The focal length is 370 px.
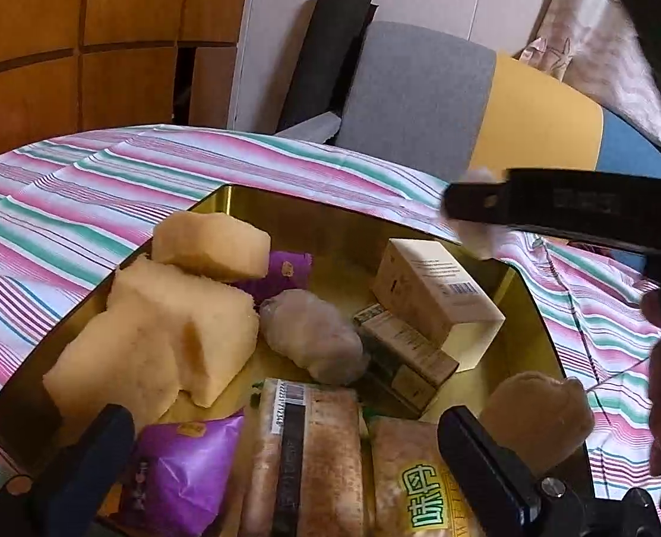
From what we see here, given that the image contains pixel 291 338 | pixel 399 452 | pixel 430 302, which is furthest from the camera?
pixel 430 302

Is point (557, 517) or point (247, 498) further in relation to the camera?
point (247, 498)

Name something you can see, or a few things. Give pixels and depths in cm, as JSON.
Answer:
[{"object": "gold tin", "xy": [347, 217], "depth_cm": 31.3}]

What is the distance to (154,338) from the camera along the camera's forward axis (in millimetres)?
136

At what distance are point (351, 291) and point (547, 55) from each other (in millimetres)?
1195

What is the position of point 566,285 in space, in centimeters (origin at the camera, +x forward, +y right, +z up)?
(41.6, 32.0, -1.5)

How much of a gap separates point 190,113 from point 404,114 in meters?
0.655

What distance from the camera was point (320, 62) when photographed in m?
1.008

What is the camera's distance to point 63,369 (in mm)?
102

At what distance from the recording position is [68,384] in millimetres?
100

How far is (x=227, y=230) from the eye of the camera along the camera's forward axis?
0.673 ft

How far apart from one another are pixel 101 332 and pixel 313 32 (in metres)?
1.176

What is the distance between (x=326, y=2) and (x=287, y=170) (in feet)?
2.810

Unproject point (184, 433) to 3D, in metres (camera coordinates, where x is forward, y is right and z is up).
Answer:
(0.122, -0.056, -0.064)

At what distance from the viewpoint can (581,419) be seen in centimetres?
12.6

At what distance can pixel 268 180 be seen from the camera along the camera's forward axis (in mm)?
457

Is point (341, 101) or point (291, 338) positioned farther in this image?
point (341, 101)

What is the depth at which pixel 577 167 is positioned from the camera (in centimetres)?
85.5
